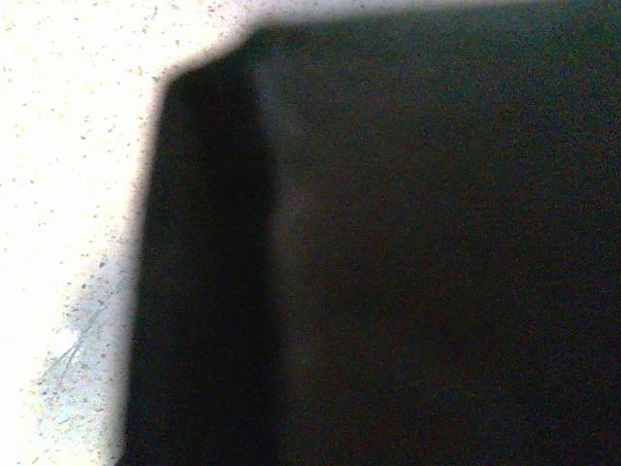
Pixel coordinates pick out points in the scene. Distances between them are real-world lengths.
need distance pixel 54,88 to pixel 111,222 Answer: 3.3 inches
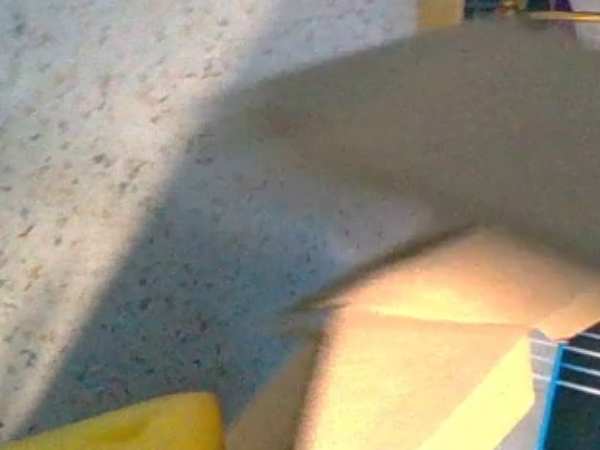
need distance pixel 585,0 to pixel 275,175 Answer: 17.2 inches
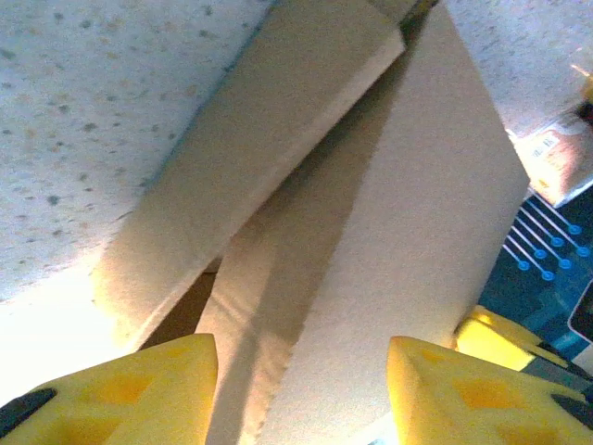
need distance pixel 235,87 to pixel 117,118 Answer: 1.4 inches
